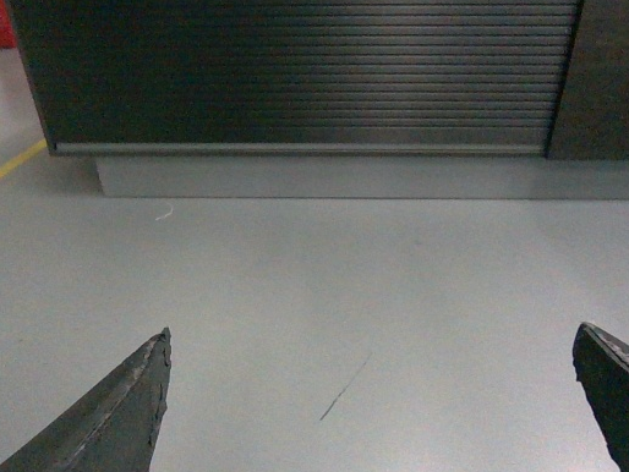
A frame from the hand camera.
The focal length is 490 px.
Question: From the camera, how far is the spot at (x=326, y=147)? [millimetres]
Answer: 1311mm

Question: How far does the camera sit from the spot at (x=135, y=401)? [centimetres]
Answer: 8.4cm

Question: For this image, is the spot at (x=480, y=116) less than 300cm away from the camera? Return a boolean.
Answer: true

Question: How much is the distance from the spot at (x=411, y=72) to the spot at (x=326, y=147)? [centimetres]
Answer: 28.7cm

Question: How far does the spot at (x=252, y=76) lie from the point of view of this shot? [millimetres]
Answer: 1231mm

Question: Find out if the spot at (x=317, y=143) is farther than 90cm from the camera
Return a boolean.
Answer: true

